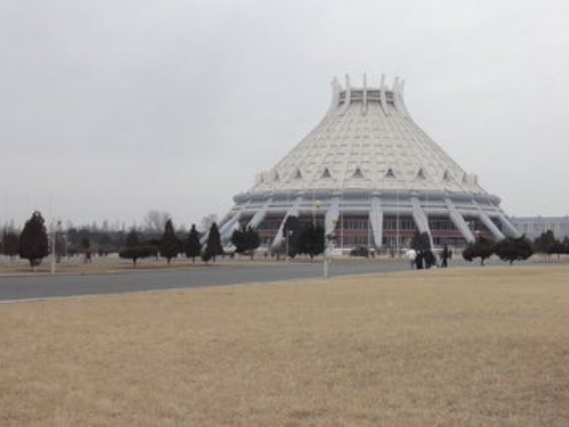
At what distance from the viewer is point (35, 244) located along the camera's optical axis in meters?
52.1

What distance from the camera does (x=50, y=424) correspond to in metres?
7.37

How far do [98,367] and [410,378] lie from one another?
3.37 m

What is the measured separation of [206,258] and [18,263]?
1289 centimetres

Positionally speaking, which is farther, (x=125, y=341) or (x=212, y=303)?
(x=212, y=303)

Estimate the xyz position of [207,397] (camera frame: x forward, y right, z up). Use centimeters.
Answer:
(843, -65, -158)

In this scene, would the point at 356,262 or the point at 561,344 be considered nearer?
the point at 561,344

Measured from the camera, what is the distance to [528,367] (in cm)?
1005

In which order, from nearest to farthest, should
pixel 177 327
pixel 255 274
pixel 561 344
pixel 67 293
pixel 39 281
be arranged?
1. pixel 561 344
2. pixel 177 327
3. pixel 67 293
4. pixel 39 281
5. pixel 255 274

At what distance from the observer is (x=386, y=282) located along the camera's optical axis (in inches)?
1249

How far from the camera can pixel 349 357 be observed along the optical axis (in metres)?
11.0

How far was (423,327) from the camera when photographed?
1460 centimetres

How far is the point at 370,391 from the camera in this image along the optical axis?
8.62 m

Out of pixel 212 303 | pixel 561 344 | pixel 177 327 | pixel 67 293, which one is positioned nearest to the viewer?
pixel 561 344

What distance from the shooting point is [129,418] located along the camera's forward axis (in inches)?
297

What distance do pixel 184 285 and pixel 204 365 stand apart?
21.2 meters

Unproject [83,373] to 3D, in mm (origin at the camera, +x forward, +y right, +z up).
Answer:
(9970, -2005, -1610)

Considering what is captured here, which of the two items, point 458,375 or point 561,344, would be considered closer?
point 458,375

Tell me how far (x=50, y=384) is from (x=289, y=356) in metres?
2.97

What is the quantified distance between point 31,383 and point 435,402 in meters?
3.87

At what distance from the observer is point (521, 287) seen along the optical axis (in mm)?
27359

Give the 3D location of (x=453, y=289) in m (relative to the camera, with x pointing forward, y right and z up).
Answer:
(26.68, 4.70, -2.11)

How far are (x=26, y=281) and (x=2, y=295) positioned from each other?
37.0 ft
